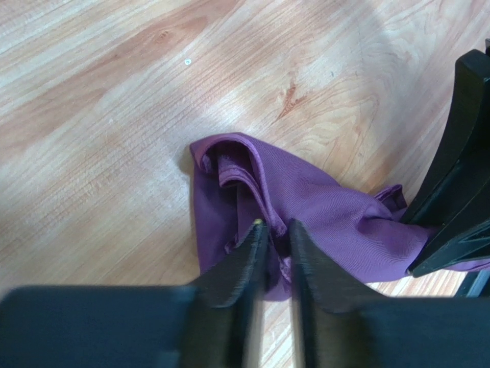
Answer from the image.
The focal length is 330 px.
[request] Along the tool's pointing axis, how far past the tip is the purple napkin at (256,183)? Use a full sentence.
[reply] The forward distance from the fingertips along the tool axis to the purple napkin at (256,183) is 0.7 inches.
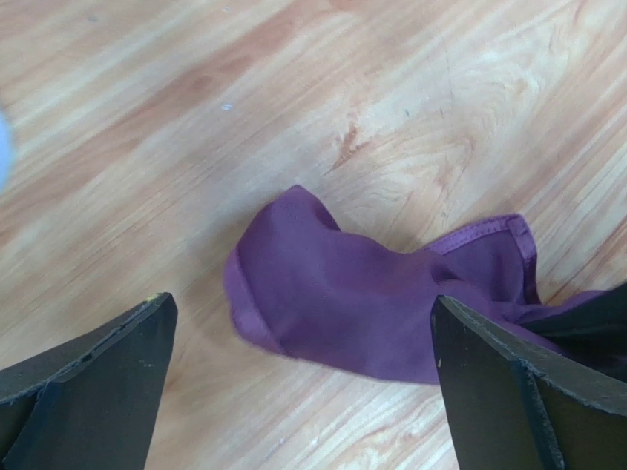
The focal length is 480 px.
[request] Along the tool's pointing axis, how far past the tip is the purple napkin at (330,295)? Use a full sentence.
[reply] The forward distance from the fingertips along the tool axis to the purple napkin at (330,295) is 1.1 inches.
